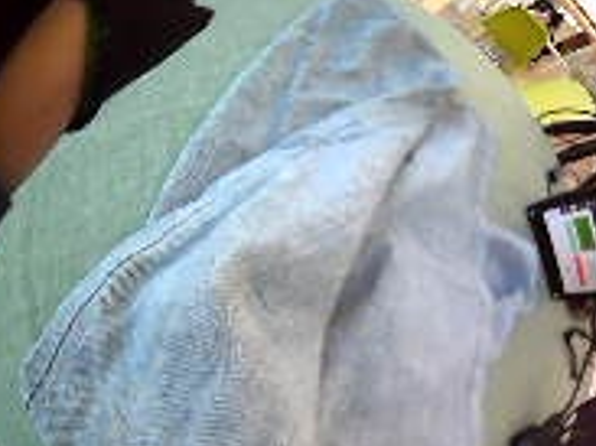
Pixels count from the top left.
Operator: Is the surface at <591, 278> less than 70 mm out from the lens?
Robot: No
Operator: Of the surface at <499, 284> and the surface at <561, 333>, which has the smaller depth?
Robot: Of the surface at <499, 284> and the surface at <561, 333>, the lower depth value goes to the surface at <499, 284>.
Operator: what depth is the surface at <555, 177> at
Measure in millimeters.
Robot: The range from the camera to the surface at <555, 177> is 296 mm.
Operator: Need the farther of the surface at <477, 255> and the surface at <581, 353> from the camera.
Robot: Of the surface at <477, 255> and the surface at <581, 353>, the more distant from the viewpoint is the surface at <581, 353>.
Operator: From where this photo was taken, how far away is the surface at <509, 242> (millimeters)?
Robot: The distance from the camera to the surface at <509, 242> is 183 mm.
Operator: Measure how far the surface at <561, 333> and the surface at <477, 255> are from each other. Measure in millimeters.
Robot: The straight-line distance between the surface at <561, 333> and the surface at <477, 255> is 237 mm.
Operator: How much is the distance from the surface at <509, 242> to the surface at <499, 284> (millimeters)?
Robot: The surface at <499, 284> lies at a distance from the surface at <509, 242> of about 41 mm.
